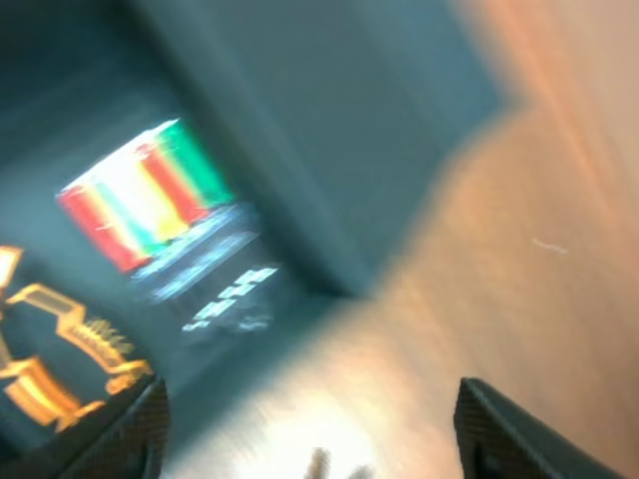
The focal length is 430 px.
Find out if the spot at (212,55) is farther than 300 millimetres from the camera
Answer yes or no. No.
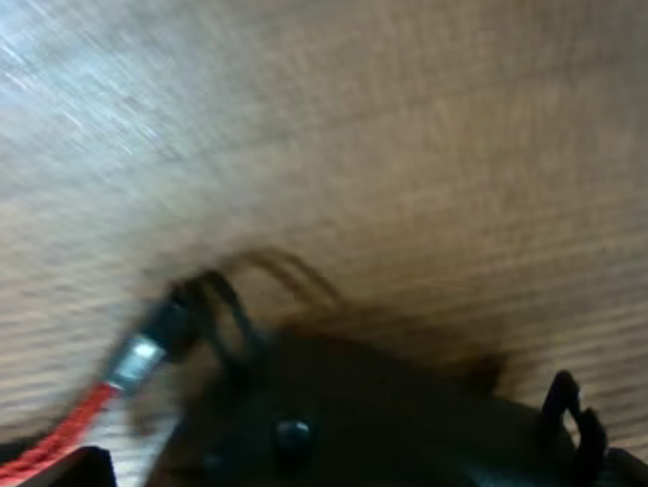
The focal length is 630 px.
Find out if the spot at (545,66) is farther than 37 millimetres from the camera
Answer yes or no. Yes.
